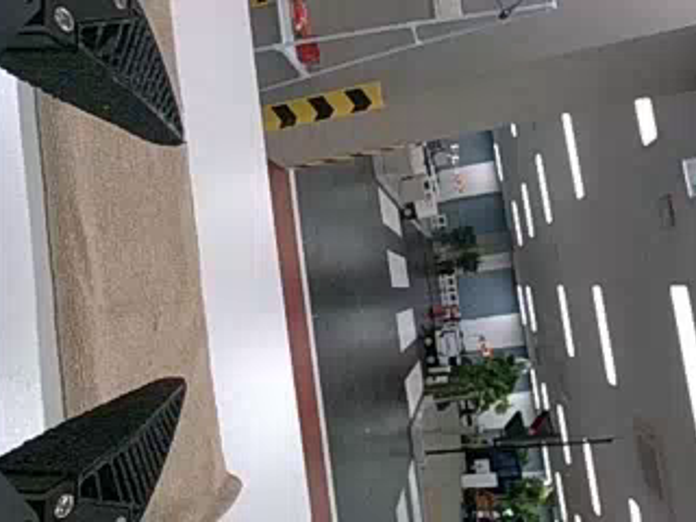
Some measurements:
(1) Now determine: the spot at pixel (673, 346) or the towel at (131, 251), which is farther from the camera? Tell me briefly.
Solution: the spot at pixel (673, 346)
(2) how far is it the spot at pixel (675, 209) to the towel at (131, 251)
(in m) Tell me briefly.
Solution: Roughly 4.14 m.
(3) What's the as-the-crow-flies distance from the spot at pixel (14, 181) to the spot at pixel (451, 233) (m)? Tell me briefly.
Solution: approx 11.09 m
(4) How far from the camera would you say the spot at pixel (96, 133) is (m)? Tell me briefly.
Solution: Approximately 0.34 m.
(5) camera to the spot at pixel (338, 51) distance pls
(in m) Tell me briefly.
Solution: It's roughly 2.25 m from the lens.
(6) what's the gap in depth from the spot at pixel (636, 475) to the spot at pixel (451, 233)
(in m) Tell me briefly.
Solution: 5.51 m, approximately.
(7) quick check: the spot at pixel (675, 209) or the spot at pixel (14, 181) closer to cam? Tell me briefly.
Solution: The spot at pixel (14, 181).
